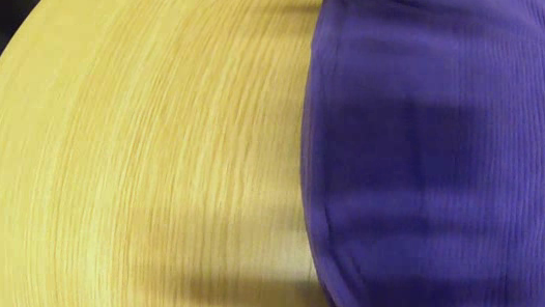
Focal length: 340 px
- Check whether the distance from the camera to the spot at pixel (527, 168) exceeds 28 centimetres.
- No.
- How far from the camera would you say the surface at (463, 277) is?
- Roughly 11.1 centimetres from the viewpoint.
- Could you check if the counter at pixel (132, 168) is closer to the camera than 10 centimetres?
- No.
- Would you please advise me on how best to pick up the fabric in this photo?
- Please pinch a fold near its edge and lift it slowly so that the fabric does not snag or stretch.
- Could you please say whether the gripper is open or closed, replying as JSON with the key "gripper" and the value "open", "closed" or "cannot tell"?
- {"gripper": "cannot tell"}
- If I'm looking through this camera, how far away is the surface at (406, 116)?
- Roughly 14.2 centimetres from the viewpoint.
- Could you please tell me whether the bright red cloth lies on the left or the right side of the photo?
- The cloth is on the right side, but it is purple rather than bright red.
